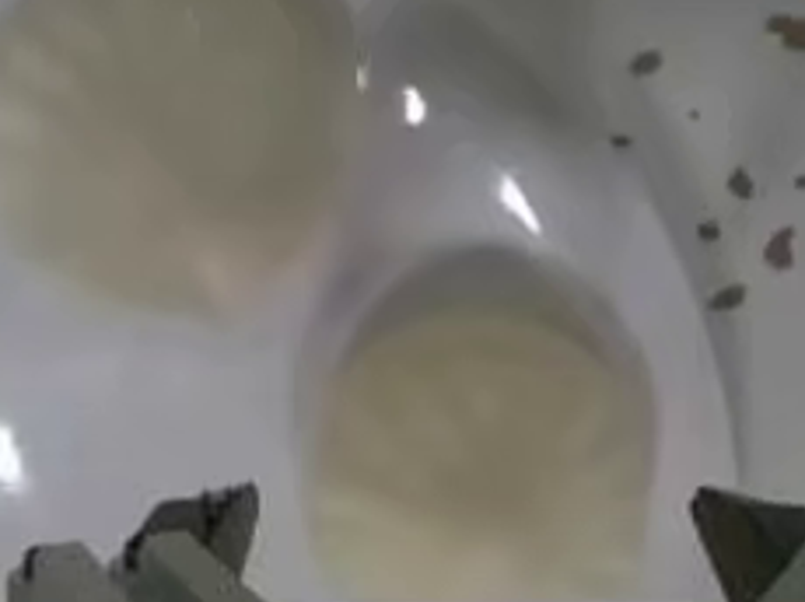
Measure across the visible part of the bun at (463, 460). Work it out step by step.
Actual size ≈ 8.4 cm
Edges: (316, 460), (652, 460)
Size in the image = 652 - 316 = 336 px
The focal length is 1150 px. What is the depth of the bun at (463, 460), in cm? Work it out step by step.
Distance from the camera = focal length · actual size / size in the image = 1150 · 8.4 / 336 = 28.8 cm
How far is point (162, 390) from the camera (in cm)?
27.1
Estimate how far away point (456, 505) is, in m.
0.283
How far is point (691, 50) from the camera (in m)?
0.293
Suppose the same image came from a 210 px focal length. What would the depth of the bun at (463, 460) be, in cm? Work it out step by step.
Distance from the camera = focal length · actual size / size in the image = 210 · 8.4 / 336 = 5.2 cm
